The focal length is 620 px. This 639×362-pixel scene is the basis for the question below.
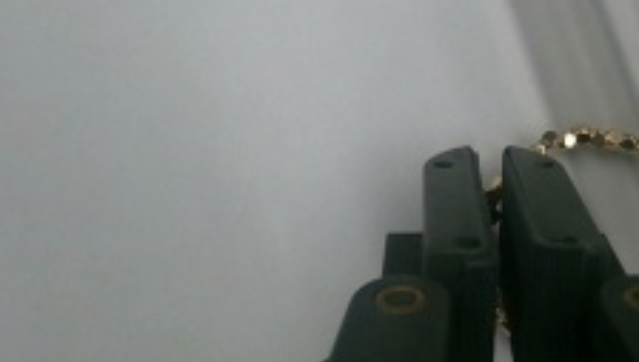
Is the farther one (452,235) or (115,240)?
(115,240)

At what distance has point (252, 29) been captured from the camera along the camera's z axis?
0.120 meters

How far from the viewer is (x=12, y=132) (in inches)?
4.92

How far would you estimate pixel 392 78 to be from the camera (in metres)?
0.116

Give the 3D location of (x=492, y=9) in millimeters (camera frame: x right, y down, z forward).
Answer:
(33, -33, 114)

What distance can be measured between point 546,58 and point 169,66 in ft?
0.233

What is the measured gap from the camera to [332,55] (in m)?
0.117

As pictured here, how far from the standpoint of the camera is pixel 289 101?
11.8 centimetres

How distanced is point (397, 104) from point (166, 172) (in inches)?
1.75

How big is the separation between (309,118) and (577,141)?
50 millimetres

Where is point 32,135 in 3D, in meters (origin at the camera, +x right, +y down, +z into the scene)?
(-0.052, -0.009, 0.124)

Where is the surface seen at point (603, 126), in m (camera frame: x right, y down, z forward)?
(0.053, -0.010, 0.109)

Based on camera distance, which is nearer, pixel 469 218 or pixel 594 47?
pixel 469 218

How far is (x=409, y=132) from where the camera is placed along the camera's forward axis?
11.4cm

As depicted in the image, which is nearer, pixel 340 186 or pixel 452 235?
pixel 452 235

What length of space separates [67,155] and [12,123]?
12 millimetres

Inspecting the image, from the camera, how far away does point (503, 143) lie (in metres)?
0.112

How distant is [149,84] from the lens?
4.80 inches

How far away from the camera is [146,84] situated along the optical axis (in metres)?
0.122
